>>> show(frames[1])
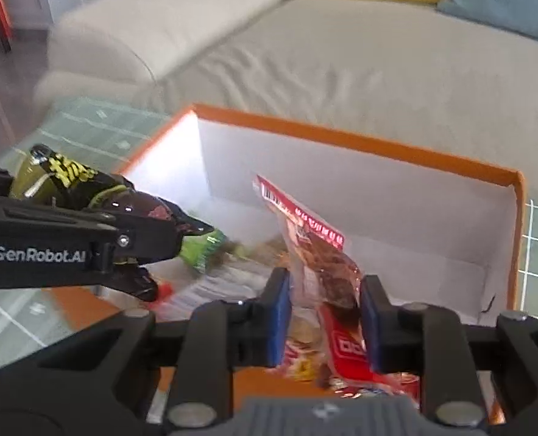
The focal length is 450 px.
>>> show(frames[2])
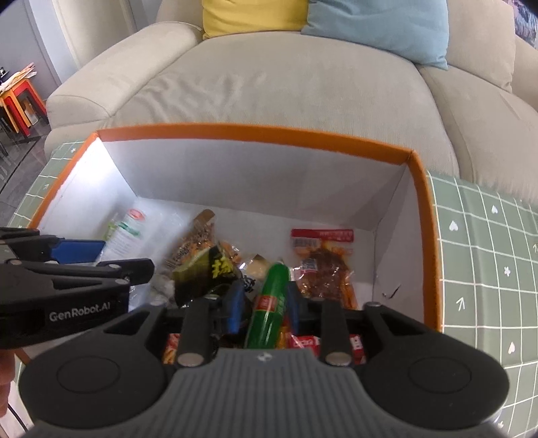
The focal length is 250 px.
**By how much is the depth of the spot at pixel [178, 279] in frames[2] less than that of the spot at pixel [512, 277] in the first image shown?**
10 cm

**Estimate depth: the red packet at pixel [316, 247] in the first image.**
15 cm

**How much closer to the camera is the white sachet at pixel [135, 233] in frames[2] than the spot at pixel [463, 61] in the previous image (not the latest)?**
46 cm

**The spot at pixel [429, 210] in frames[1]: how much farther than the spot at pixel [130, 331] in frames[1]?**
27 cm

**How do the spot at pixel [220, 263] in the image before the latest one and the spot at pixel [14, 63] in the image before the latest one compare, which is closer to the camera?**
The spot at pixel [220, 263] in the image before the latest one

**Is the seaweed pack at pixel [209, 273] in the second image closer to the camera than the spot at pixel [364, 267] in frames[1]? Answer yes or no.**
Yes

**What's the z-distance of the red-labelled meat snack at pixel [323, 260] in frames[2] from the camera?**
22 cm

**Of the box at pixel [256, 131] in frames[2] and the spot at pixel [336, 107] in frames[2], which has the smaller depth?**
The box at pixel [256, 131] in frames[2]

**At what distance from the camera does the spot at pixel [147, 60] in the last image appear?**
55 cm

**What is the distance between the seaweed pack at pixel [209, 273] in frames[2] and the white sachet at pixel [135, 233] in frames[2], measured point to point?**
9 cm

